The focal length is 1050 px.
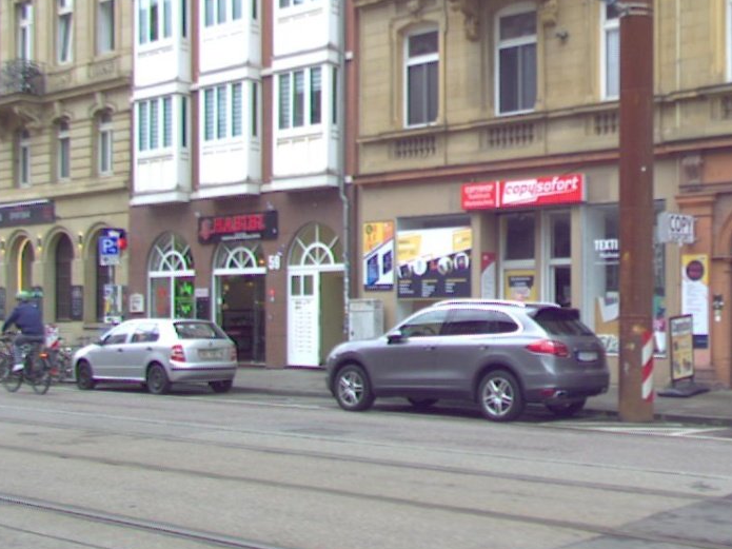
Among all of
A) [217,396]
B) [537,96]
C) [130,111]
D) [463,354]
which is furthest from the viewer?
[130,111]

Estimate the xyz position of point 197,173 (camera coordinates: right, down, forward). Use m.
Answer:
(-4.19, -2.51, 28.21)

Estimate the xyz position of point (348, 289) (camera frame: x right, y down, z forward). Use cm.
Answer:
(-39, 36, 2717)

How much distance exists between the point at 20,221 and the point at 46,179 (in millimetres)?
1816

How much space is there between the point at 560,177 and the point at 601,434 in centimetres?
762

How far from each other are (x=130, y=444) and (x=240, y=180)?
567 inches

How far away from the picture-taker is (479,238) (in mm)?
21401

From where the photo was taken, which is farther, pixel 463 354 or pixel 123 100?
pixel 123 100

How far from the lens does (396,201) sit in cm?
2315

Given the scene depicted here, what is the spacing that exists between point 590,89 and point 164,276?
46.4 ft

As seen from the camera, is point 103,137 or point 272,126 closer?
point 272,126

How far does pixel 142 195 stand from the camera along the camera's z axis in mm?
29089

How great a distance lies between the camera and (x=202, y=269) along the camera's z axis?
91.7 feet

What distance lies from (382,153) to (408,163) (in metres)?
0.89

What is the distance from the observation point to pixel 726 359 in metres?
17.3

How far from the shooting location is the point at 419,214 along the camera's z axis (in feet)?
74.2

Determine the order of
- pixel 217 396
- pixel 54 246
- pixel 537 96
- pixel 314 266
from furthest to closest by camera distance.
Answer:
pixel 54 246 > pixel 314 266 > pixel 217 396 > pixel 537 96

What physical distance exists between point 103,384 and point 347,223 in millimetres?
6057

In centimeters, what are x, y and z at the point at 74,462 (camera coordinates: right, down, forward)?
(-278, 178, 1085)

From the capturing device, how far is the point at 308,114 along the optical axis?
80.6ft

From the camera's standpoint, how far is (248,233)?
26.6 m

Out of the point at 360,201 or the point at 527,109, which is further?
the point at 360,201

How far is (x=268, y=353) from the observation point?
2600 cm
